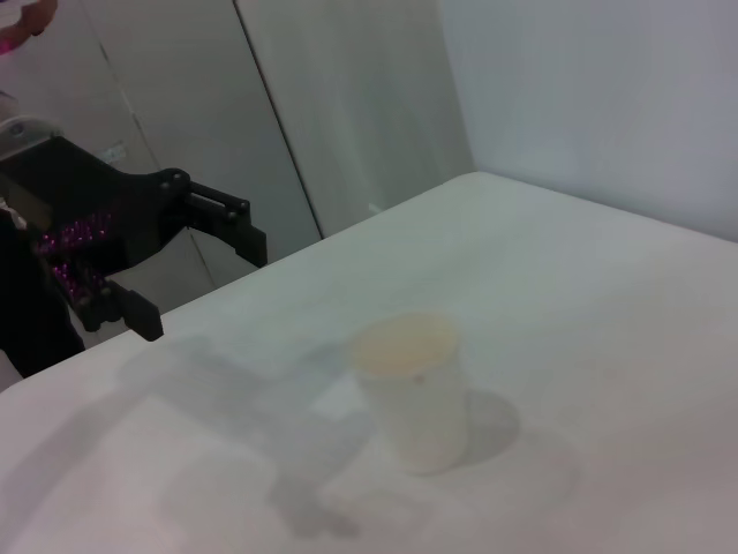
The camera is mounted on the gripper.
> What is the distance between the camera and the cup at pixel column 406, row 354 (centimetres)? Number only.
44.4
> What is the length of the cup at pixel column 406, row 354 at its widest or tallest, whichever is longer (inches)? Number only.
4.0
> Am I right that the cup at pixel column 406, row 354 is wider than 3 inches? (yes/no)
No.
